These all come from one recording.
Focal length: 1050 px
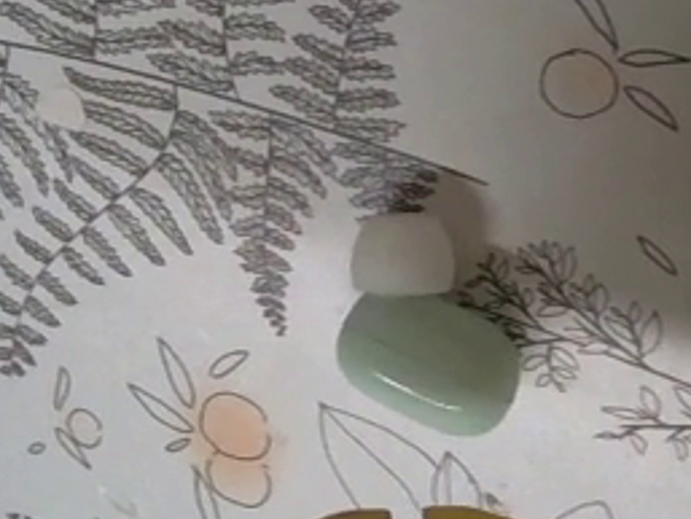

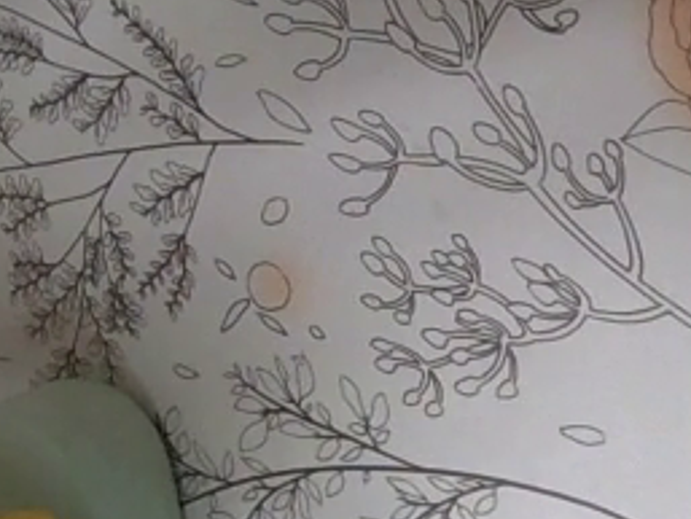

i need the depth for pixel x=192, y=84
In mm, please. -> 181
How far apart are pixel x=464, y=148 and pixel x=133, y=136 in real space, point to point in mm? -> 66
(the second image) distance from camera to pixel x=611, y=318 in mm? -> 151
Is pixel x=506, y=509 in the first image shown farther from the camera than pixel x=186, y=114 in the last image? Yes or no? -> No
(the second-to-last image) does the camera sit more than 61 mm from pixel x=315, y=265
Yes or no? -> Yes
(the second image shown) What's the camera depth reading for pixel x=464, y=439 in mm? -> 171
